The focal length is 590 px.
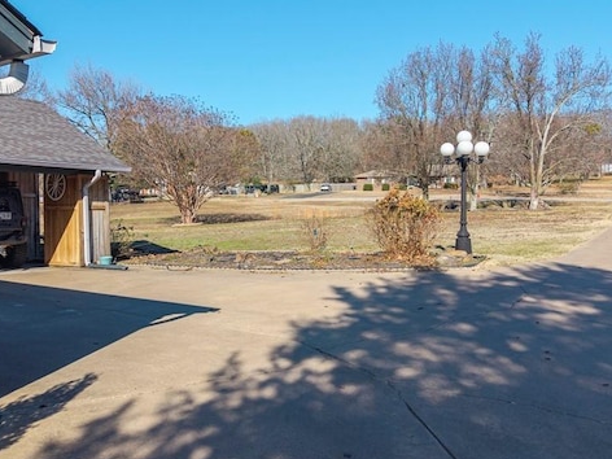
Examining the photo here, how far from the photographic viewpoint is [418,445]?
12.9 feet

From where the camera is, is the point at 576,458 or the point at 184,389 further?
the point at 184,389

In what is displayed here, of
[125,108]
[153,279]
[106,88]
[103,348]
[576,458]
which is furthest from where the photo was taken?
[106,88]

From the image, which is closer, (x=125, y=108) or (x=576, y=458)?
(x=576, y=458)

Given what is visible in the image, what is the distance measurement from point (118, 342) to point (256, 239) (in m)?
14.5

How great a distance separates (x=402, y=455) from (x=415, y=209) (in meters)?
9.62

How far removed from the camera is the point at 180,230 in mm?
27285

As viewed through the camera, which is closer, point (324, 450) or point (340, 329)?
point (324, 450)

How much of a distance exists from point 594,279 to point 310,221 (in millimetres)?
6565

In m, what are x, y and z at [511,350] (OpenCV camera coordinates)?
(2.13, 1.26, 6.25)

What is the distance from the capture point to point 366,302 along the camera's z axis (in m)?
8.97

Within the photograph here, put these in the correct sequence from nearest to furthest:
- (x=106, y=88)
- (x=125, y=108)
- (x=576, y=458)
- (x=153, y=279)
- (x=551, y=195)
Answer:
1. (x=576, y=458)
2. (x=153, y=279)
3. (x=125, y=108)
4. (x=106, y=88)
5. (x=551, y=195)

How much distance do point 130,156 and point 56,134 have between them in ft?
50.8

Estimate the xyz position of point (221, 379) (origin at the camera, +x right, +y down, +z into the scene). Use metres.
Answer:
(-0.77, 1.36, 5.36)

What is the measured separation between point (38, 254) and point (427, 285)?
10.4 meters

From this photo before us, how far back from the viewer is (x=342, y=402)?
4.75m

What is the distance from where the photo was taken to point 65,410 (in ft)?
14.9

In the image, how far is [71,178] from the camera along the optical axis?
45.6 ft

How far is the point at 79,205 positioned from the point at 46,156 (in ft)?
5.00

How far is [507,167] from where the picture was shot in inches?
1893

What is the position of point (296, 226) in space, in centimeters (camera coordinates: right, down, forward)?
(-46, -15, 2712)

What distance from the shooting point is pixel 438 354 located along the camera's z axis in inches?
241

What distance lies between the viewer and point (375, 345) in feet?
21.4
